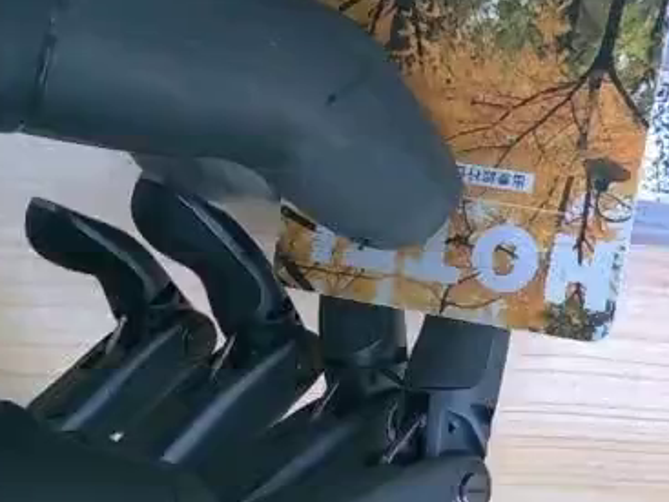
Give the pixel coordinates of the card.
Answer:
(509, 75)

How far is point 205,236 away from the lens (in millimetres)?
146

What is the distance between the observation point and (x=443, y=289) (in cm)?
13.0

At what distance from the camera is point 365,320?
5.45 inches

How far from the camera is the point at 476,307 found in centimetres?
13.0

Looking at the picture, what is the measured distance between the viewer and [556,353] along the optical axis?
0.588 feet
